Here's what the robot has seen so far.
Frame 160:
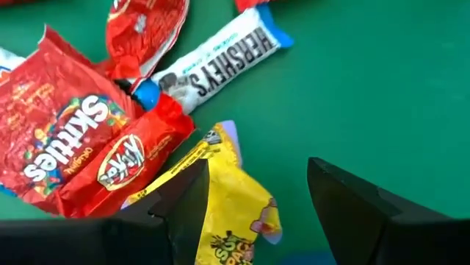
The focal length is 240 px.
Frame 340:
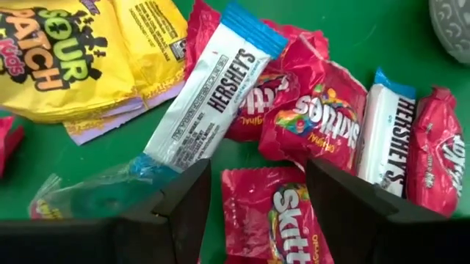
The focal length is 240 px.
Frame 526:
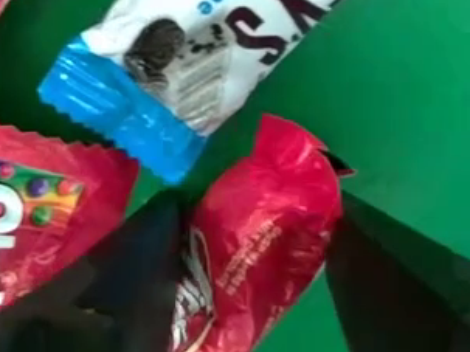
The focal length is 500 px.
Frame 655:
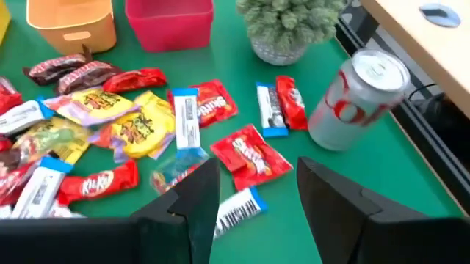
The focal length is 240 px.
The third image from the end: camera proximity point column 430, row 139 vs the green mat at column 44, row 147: The green mat at column 44, row 147.
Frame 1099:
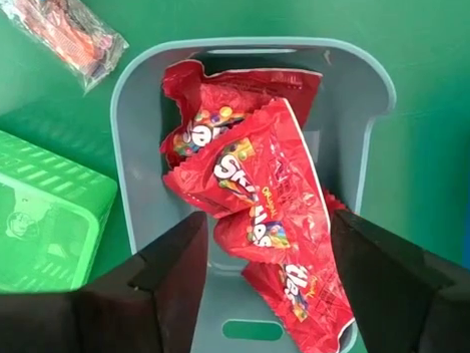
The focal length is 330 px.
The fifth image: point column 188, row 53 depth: 124 mm.
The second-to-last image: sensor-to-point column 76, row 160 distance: 281 mm.
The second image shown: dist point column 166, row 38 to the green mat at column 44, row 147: 80 mm.
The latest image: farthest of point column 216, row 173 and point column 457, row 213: Point column 457, row 213.
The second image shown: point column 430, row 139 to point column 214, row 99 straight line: 130 mm.
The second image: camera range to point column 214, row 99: 115 mm.
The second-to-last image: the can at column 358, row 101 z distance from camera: 231 mm.
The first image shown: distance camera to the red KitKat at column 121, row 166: 123 mm.
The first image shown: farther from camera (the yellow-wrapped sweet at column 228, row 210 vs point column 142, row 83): Point column 142, row 83.
